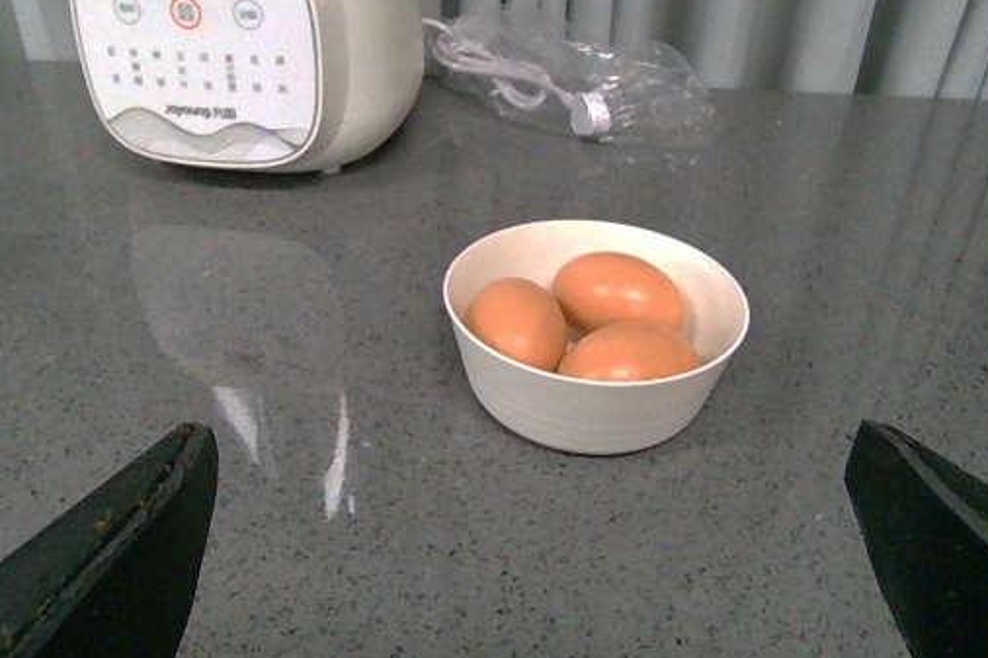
the bowl real width	10.7 centimeters.
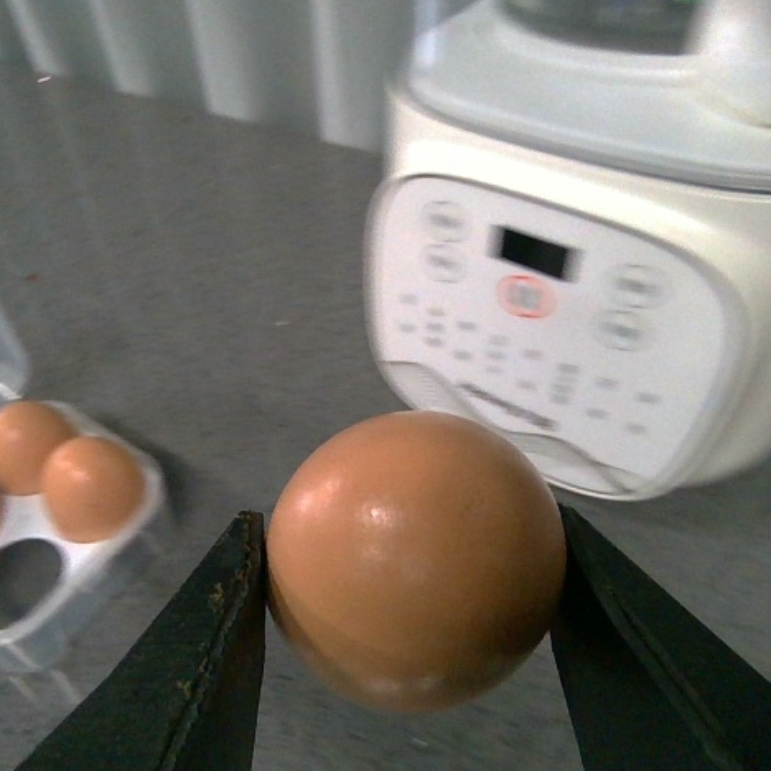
the egg at (419, 547) real width	4.1 centimeters.
